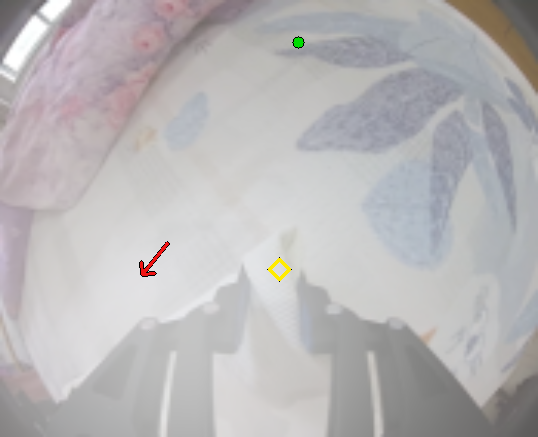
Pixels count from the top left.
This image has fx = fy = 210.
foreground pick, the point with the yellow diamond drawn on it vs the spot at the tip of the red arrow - The point with the yellow diamond drawn on it.
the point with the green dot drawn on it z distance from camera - 17.7 centimeters.
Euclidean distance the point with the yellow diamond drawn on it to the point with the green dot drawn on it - 24.7 centimeters.
